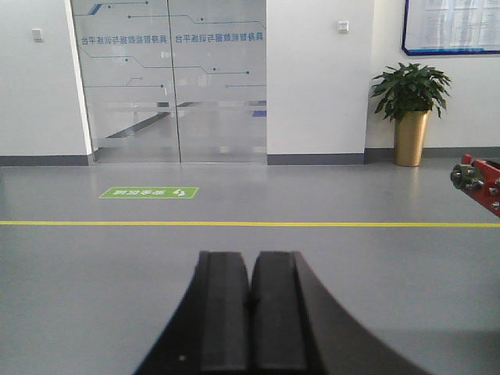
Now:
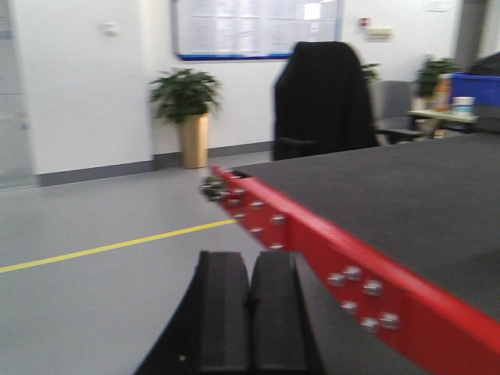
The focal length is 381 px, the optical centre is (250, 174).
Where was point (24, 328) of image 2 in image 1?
[89, 291]
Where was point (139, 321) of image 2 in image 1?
hidden
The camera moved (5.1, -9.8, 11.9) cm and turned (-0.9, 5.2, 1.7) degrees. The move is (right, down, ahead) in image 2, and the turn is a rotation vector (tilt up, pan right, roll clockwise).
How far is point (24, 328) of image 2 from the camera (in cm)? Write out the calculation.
Same point in image 1: (89, 291)
Lens distortion: small
Corrected for the turn = (89, 291) rotated by (0.9, -5.2, -1.7) degrees = (51, 295)
Disparity in y = 295 - 328 = -33 px
Pixels from centre = 295 - 174 = 121 px
Depth = (focal length * move down - pixels from centre * move ahead) / disparity = (381 * (-9.8) - 121 * 11.9) / (-33) = (-3733.8 - 1439.9) / (-33) = -5173.7 / (-33) = 156.8 cm
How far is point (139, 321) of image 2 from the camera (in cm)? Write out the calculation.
Same point in image 1: hidden, so can't triangulate
Depth by eye: about 159.5 cm
